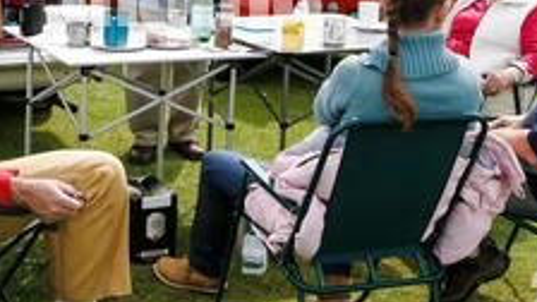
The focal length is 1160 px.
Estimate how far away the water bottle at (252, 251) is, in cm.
484.4
